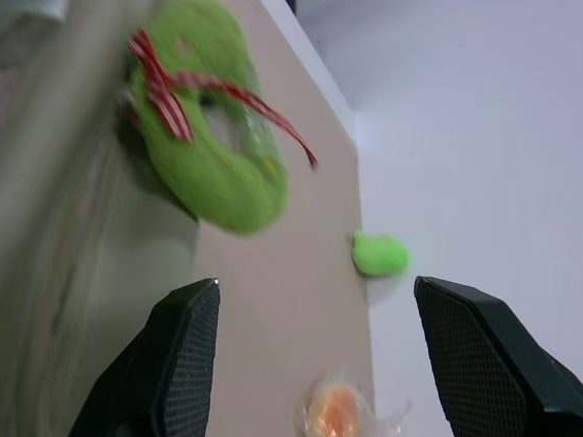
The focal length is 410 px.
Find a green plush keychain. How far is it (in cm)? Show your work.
Position in the image: (192, 52)
Endpoints: (153, 21), (270, 224)
Size in pixels = sqrt((270 - 153)^2 + (224 - 21)^2) = 234 px
True size: about 8.0 cm
Depth = focal length * true size / size in pixels = 410 * 8.0 / 234 = 14.0 cm
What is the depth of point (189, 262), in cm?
14.5
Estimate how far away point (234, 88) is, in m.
0.15
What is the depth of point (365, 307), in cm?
66.3
